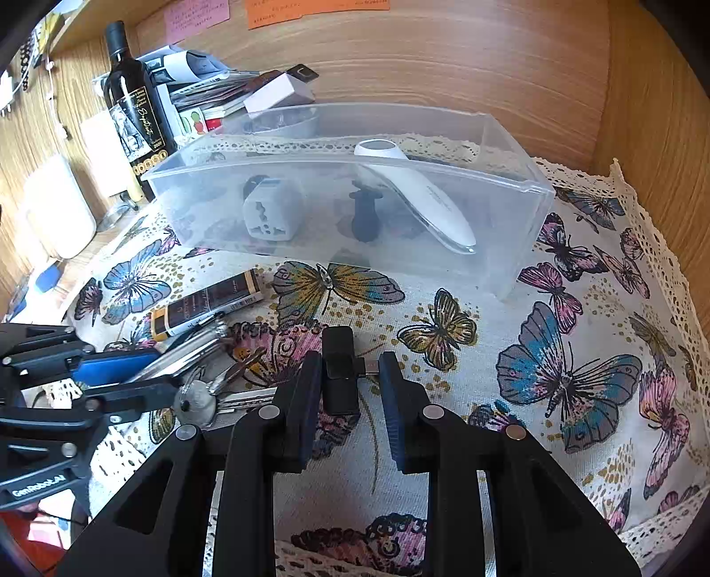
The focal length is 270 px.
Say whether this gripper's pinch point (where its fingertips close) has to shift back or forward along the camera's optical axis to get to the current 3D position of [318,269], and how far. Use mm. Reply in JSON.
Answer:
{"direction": "forward", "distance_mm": 36}

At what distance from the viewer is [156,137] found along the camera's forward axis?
23.8cm

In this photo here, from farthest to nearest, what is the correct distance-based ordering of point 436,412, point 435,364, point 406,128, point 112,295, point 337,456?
point 406,128, point 112,295, point 435,364, point 337,456, point 436,412

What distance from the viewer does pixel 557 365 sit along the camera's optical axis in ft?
0.366

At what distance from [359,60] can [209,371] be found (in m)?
0.389

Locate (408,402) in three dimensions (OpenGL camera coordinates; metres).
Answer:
(0.020, -0.035, -0.082)

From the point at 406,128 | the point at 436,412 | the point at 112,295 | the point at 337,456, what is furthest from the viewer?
the point at 406,128

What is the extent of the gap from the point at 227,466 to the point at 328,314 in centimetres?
10.0

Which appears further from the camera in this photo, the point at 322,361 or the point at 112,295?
the point at 112,295

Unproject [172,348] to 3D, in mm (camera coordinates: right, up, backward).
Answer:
(-103, -32, -134)

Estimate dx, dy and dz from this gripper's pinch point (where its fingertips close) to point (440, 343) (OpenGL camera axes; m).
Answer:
(0.045, 0.012, 0.000)

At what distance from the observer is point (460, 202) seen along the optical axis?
0.366 feet

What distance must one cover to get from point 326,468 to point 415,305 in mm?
93

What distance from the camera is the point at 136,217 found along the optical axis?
26.2 centimetres

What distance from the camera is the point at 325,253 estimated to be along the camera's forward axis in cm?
16.5

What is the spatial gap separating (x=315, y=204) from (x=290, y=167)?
0.95 inches

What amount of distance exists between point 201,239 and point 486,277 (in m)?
0.199

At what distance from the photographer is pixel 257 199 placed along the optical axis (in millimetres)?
142

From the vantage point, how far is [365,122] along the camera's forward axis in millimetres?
244

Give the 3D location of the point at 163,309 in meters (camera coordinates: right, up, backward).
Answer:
(-0.116, -0.009, -0.143)

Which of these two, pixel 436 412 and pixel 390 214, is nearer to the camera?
pixel 436 412

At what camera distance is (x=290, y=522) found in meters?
0.078

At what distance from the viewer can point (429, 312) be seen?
14.2cm

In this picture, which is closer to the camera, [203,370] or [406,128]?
[203,370]

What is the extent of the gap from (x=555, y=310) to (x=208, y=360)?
0.670 ft

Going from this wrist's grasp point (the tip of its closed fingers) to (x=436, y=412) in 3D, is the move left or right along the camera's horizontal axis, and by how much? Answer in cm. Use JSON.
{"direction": "right", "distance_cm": 2.6}

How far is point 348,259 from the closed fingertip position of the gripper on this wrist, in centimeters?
6.7
